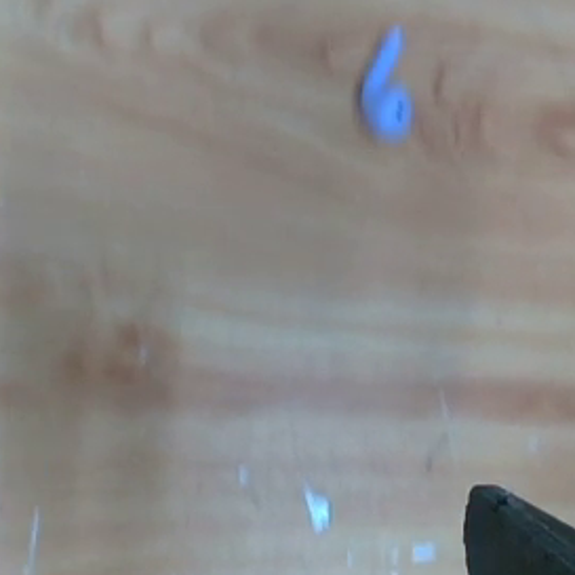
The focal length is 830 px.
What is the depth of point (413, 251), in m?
0.273
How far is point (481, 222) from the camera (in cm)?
27.7
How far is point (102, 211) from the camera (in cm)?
25.3
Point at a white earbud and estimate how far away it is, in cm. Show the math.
Position in the image: (388, 108)
Endpoints: (386, 34), (386, 142)
Apparent size = 142 − 34 = 108 px
Physical size ≈ 3.4 cm
Distance = focal length × physical size ÷ apparent size = 830 × 3.4 ÷ 108 = 26.1 cm
